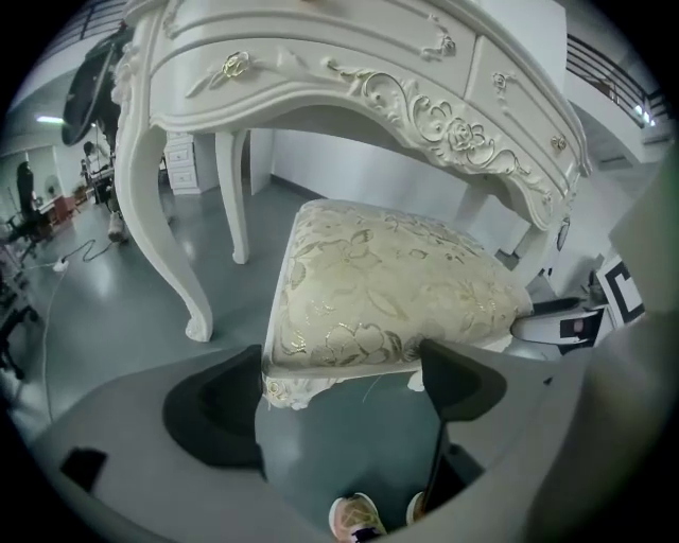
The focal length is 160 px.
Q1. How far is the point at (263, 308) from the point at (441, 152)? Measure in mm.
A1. It's about 634 millimeters.

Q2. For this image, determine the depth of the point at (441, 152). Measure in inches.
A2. 6.1 inches, roughly.

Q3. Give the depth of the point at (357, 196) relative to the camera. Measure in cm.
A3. It's about 113.3 centimeters away.

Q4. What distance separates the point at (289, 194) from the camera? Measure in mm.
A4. Roughly 1471 millimeters from the viewpoint.

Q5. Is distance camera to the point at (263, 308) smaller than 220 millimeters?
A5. no

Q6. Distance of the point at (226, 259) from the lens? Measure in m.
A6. Around 0.675 meters.

